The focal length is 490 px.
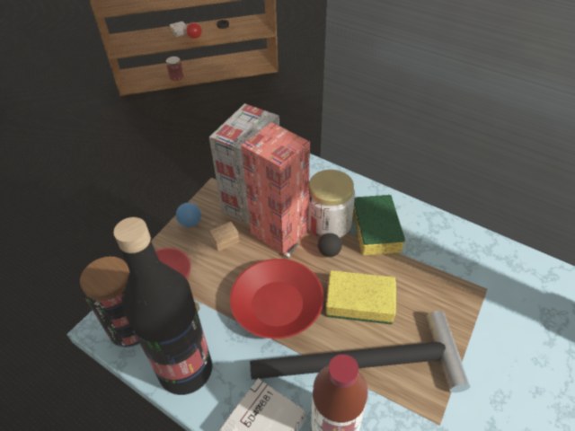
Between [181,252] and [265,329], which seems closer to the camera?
[265,329]

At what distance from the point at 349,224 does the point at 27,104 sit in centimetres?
229.4

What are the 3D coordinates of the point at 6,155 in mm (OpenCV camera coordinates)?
(-1287, -274, 2255)

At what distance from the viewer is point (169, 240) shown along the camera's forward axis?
841mm

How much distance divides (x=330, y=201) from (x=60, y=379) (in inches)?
47.96

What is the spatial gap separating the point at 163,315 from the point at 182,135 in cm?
191.1

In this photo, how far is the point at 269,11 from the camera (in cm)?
256.8

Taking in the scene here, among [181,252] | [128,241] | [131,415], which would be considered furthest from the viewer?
[131,415]

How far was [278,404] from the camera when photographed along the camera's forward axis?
623mm

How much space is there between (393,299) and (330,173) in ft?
0.739

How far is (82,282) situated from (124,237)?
20.5 cm

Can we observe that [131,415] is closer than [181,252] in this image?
No

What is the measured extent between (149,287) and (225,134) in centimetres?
32.5

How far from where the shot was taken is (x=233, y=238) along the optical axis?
0.821 m

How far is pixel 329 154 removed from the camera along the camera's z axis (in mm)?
1266

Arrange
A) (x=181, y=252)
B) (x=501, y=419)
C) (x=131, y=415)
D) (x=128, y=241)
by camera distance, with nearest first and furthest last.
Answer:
(x=128, y=241) < (x=501, y=419) < (x=181, y=252) < (x=131, y=415)

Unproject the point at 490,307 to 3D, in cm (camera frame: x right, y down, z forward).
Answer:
(30.8, 13.9, 74.3)

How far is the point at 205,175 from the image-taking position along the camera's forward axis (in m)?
2.144

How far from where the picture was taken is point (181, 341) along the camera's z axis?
566 millimetres

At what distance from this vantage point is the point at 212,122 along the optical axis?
2.393 metres

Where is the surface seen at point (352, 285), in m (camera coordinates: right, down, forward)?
(0.097, 0.104, 0.736)

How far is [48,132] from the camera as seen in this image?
93.07 inches

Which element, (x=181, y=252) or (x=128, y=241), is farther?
(x=181, y=252)
